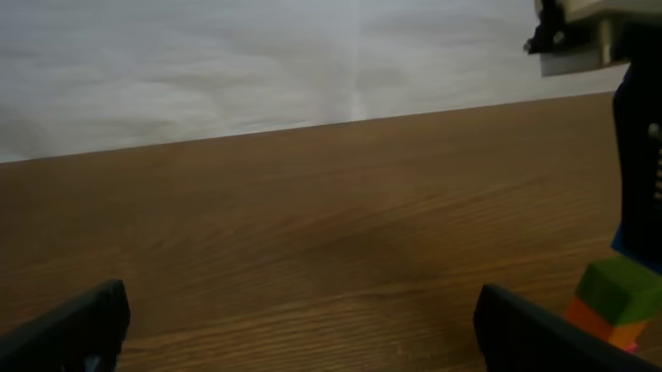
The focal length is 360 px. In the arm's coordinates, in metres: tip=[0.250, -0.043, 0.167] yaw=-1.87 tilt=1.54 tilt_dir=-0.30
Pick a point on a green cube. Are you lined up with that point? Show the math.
Green cube: at (621, 286)
Where the gripper would land, going straight down: below the image
Error right in the image ≈ 0.178 m
Error up in the image ≈ 0.092 m
Image right, in the arm's axes = (cos(yaw), sin(yaw)) = (cos(-1.87), sin(-1.87)) = (-0.295, -0.956)
Image up, in the arm's axes = (-sin(yaw), cos(yaw)) = (0.956, -0.295)
Move = error right * image right + error up * image up = 0.178 * (-0.295, -0.956) + 0.092 * (0.956, -0.295) = (0.035, -0.197) m
New position = tip + move = (0.250, -0.043) + (0.035, -0.197) = (0.285, -0.240) m
Length of the move = sqrt(0.035^2 + (-0.197)^2) = 0.200 m
Lined up (within 0.02 m)? 0.200 >= 0.02, so no
